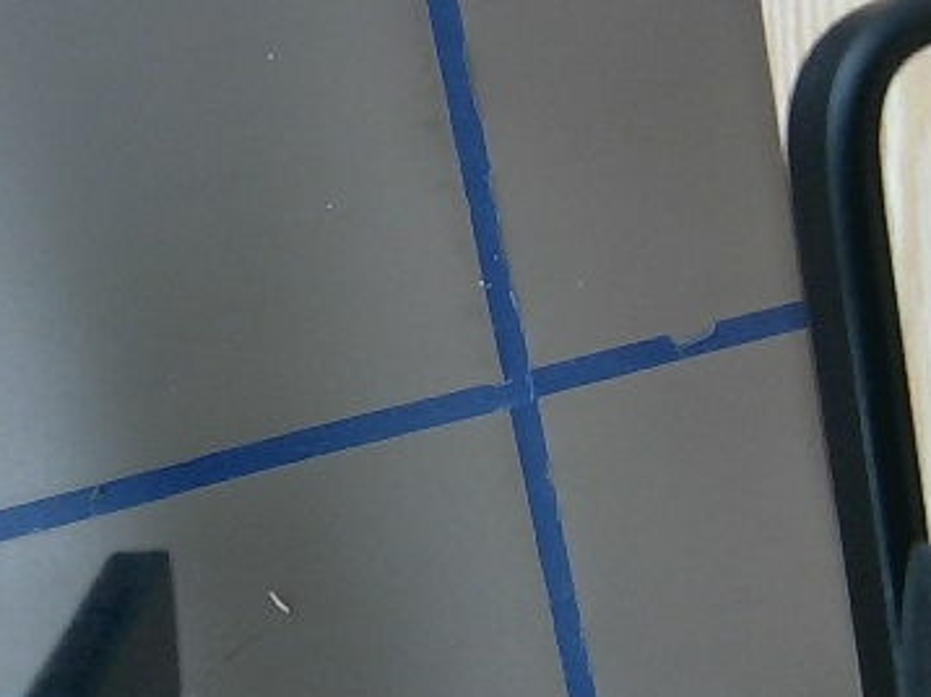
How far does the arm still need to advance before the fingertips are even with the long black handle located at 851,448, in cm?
1.6 centimetres
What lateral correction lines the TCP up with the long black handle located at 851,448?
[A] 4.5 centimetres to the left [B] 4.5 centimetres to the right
B
